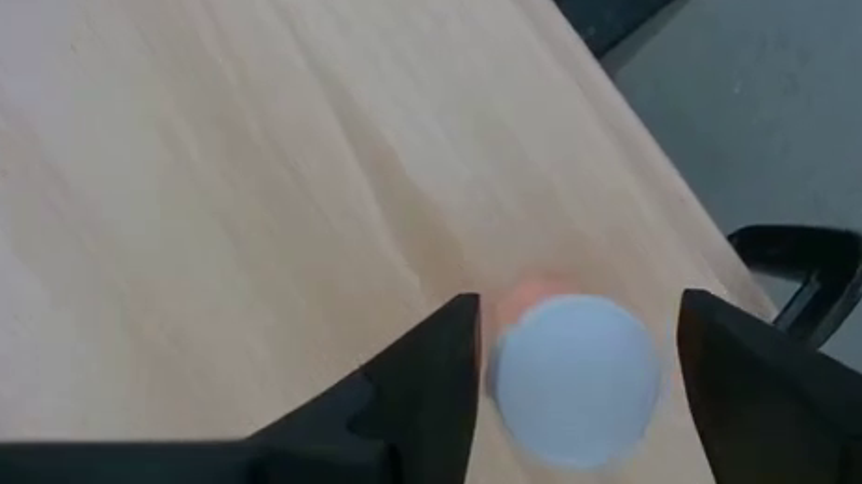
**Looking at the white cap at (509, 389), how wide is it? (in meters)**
0.027 meters

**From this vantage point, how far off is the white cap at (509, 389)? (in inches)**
3.6 inches

